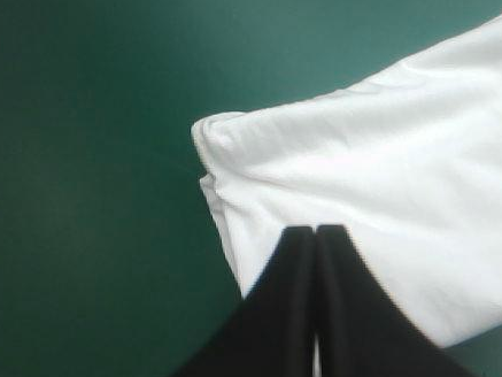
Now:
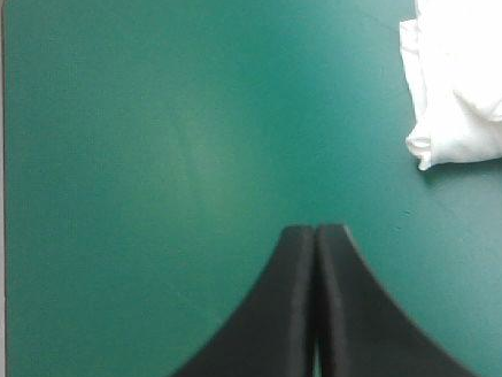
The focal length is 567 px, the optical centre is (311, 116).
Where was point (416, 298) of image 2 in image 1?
out of view
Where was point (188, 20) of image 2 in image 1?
out of view
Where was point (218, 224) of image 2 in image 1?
out of view
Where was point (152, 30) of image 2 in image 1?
out of view
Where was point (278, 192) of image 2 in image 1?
out of view
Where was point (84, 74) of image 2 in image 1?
out of view
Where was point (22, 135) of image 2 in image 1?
out of view
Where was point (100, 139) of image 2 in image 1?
out of view
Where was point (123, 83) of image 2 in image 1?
out of view
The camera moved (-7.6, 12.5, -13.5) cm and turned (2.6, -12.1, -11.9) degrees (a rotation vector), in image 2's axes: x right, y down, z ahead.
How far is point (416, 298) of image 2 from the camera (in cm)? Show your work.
Match in image 1: out of view, so can't triangulate
Estimated depth ≈ 41.1 cm
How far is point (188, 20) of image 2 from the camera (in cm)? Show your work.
Match in image 1: out of view, so can't triangulate
Estimated depth ≈ 59.0 cm
